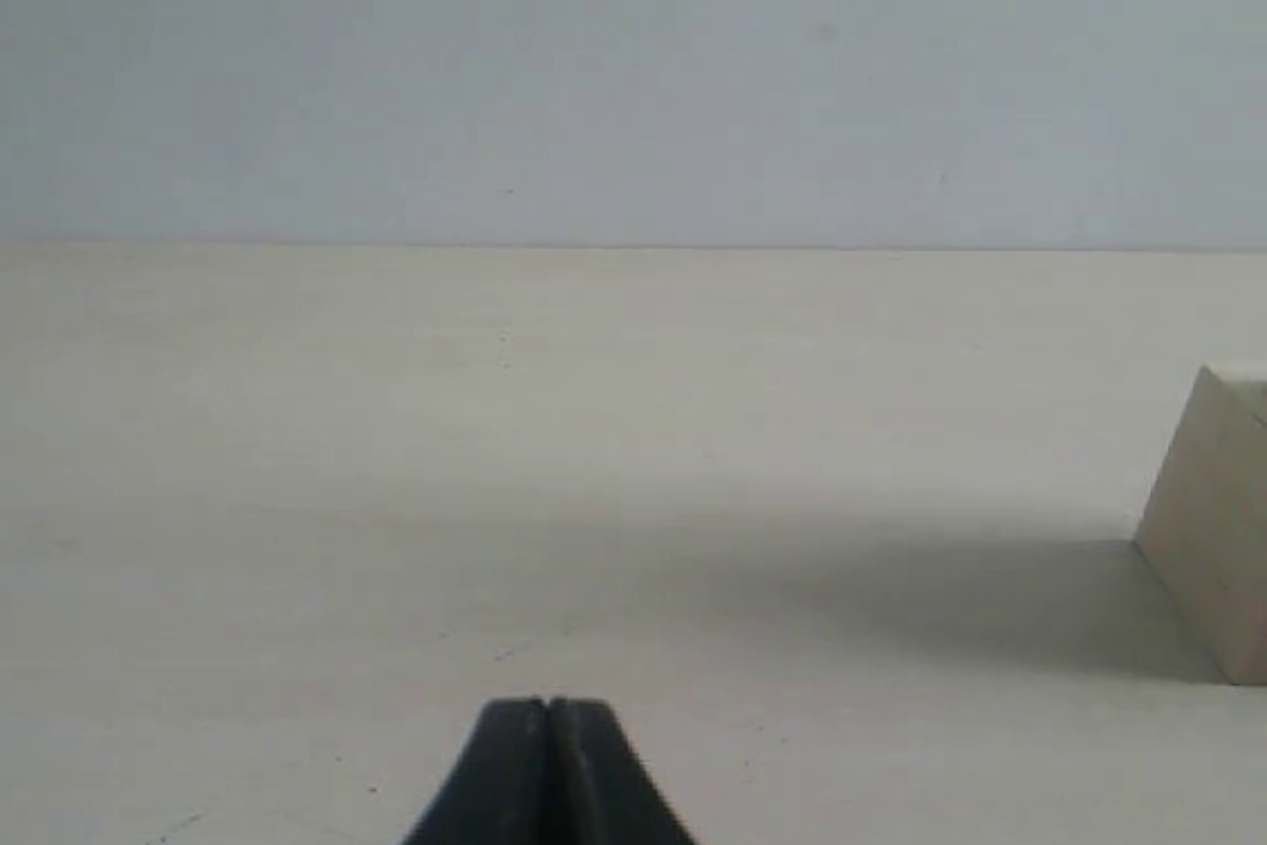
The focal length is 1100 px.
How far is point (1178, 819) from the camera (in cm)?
32.0
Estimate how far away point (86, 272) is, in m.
0.63
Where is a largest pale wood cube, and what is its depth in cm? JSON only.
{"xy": [1205, 521], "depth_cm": 38.4}
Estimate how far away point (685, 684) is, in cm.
36.3
